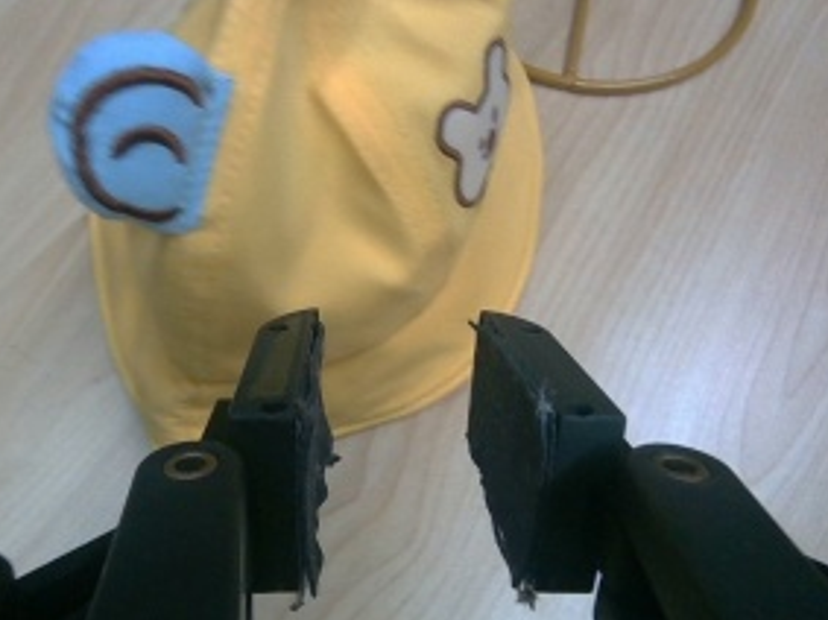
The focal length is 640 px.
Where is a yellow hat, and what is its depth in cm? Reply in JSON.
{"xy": [299, 144], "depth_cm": 17.0}
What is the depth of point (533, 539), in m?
0.079
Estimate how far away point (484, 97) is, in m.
0.184
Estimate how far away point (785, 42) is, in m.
0.293
